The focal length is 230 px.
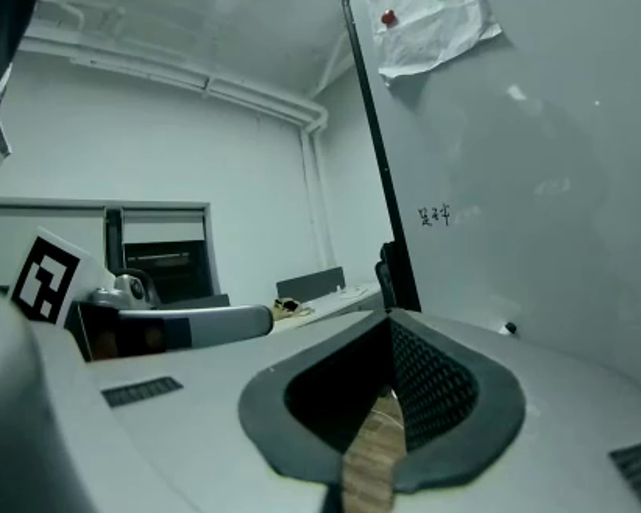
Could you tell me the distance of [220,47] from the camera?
189.8 cm

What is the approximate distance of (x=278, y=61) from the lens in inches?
87.85

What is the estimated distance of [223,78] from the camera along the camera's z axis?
5.691 feet

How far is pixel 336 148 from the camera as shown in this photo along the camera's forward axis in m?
2.496

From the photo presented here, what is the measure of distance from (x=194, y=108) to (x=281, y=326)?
2.057 meters

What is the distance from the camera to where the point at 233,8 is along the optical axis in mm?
1484

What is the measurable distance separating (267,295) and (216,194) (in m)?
1.001

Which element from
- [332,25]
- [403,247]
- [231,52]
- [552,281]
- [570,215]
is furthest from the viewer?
[231,52]

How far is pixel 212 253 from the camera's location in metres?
2.064

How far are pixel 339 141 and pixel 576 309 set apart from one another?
2661 millimetres

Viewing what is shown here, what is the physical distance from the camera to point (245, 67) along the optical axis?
6.930 feet

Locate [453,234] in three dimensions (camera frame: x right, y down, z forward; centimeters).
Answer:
(16.9, -2.3, 27.2)

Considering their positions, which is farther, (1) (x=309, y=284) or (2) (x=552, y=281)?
(1) (x=309, y=284)

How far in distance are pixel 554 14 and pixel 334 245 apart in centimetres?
258.8

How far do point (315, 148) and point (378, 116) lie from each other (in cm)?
252.5

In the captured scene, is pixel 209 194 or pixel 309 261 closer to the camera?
pixel 209 194

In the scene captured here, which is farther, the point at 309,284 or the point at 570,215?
the point at 309,284

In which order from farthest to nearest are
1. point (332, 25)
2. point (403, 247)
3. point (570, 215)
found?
1. point (332, 25)
2. point (403, 247)
3. point (570, 215)

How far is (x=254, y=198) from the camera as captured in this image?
227.8 centimetres

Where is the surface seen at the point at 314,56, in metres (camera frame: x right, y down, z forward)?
(-0.220, -2.305, 2.224)

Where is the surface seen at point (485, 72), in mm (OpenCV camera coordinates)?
(189, -218, 179)

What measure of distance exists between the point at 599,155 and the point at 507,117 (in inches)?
4.39

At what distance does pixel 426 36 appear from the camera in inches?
8.85
